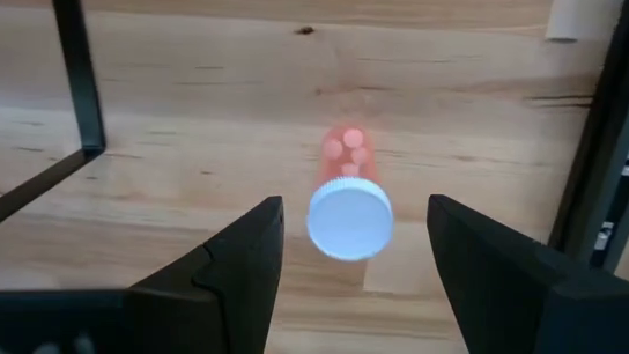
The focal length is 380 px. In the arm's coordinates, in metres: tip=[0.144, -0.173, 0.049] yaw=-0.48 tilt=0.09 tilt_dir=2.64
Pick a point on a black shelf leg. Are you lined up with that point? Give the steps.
Black shelf leg: pixel (74, 48)
Going straight down, the gripper lands at: (363, 204)
Gap right in the picture ≈ -0.126 m
Gap up in the picture ≈ 0.038 m
Picture right, in the arm's axes = (cos(yaw), sin(yaw)) = (cos(-0.48), sin(-0.48)) = (0.887, -0.462)
Picture up, in the arm's axes = (-sin(yaw), cos(yaw)) = (0.462, 0.887)
Move = gap right · picture right + gap up · picture up = -0.126 · (0.887, -0.462) + 0.038 · (0.462, 0.887) = (-0.094, 0.092) m
New position = tip + move = (0.144, -0.173) + (-0.094, 0.092) = (0.050, -0.081) m
Length of the move = √((-0.094)² + 0.092²) = 0.132 m
Lined up (within 0.02 m)? 0.132 ≥ 0.02, so no
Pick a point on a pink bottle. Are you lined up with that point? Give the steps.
Pink bottle: pixel (349, 198)
Going straight down, the gripper lands at: (363, 204)
Gap right in the picture ≈ -0.004 m
Gap up in the picture ≈ 0.001 m
Picture right, in the arm's axes = (cos(yaw), sin(yaw)) = (cos(-0.48), sin(-0.48)) = (0.887, -0.462)
Picture up, in the arm's axes = (-sin(yaw), cos(yaw)) = (0.462, 0.887)
Move = gap right · picture right + gap up · picture up = -0.004 · (0.887, -0.462) + 0.001 · (0.462, 0.887) = (-0.003, 0.003) m
New position = tip + move = (0.144, -0.173) + (-0.003, 0.003) = (0.141, -0.170) m
Length of the move = √((-0.003)² + 0.003²) = 0.004 m
Lined up (within 0.02 m)? 0.004 < 0.02, so yes
